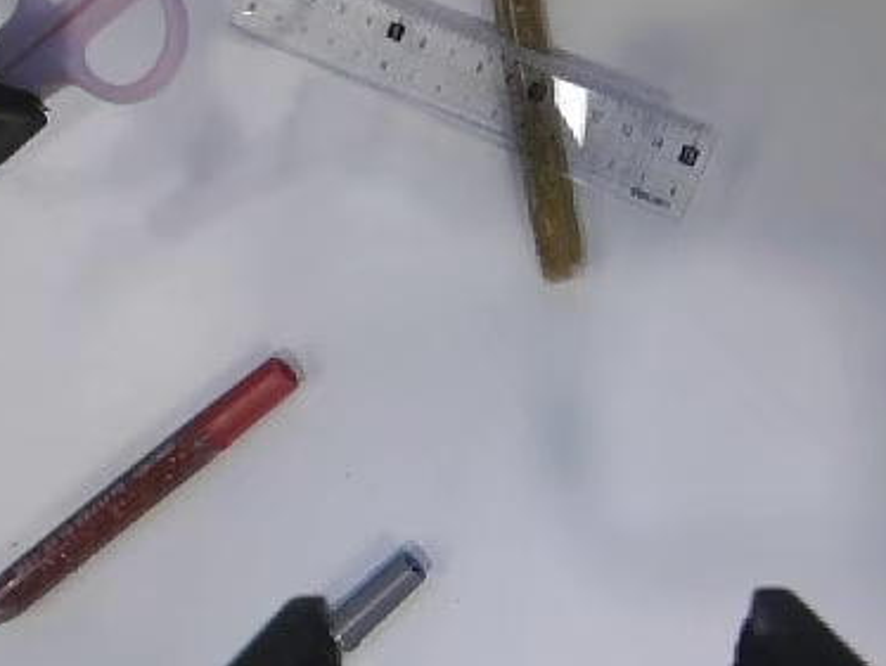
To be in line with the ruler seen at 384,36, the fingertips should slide 4.0 cm left.
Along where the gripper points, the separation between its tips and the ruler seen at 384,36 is 27.5 cm.
